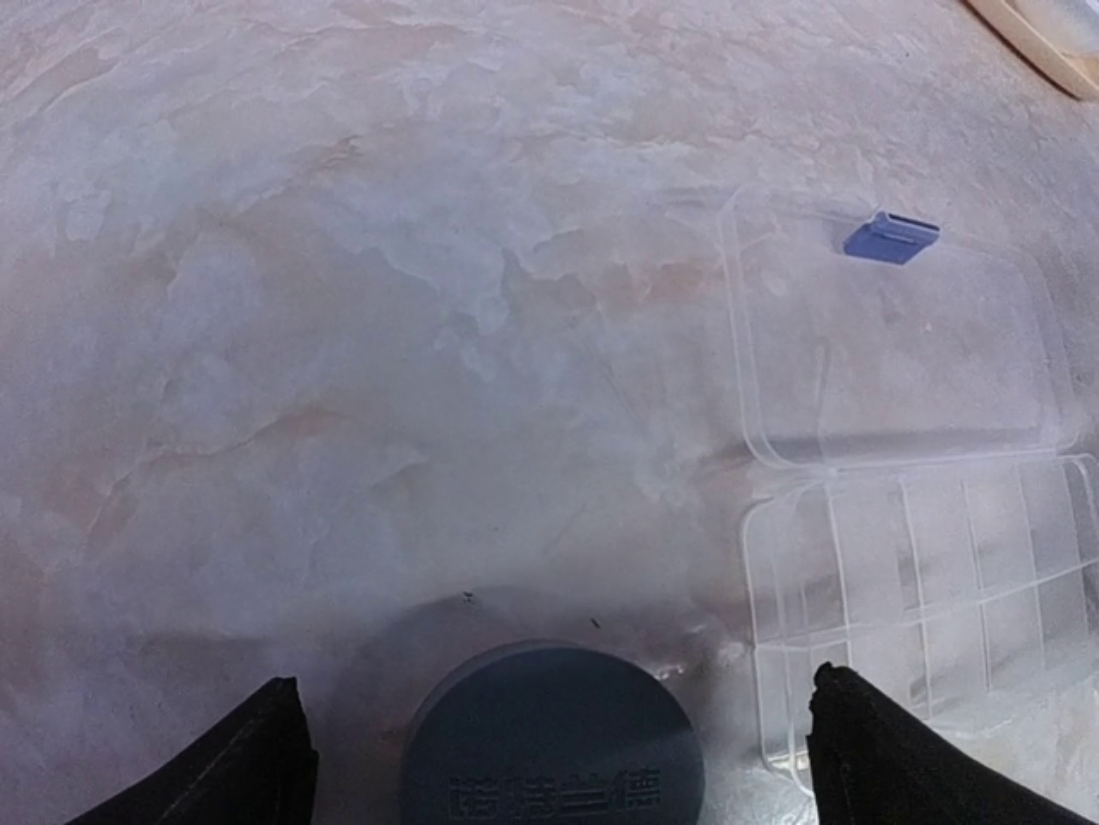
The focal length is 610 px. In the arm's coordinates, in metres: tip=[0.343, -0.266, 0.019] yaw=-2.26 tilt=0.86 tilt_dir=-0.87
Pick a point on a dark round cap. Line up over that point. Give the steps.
Dark round cap: pixel (546, 731)
Going straight down, the gripper lands at: (558, 714)
Gap right in the picture ~ -0.004 m
Gap up in the picture ~ -0.002 m
Picture right, in the arm's axes = (cos(yaw), sin(yaw)) = (cos(-2.26), sin(-2.26)) = (-0.636, -0.772)
Picture up, in the arm's axes = (-sin(yaw), cos(yaw)) = (0.772, -0.636)
Move = gap right * picture right + gap up * picture up = -0.004 * (-0.636, -0.772) + (-0.002) * (0.772, -0.636) = (0.001, 0.004) m
Goal = tip + move = (0.343, -0.266) + (0.001, 0.004) = (0.344, -0.262) m
Length of the move = sqrt(0.001**2 + 0.004**2) = 0.004 m
Lined up before the move (within 0.02 m)? 0.004 < 0.02, so yes
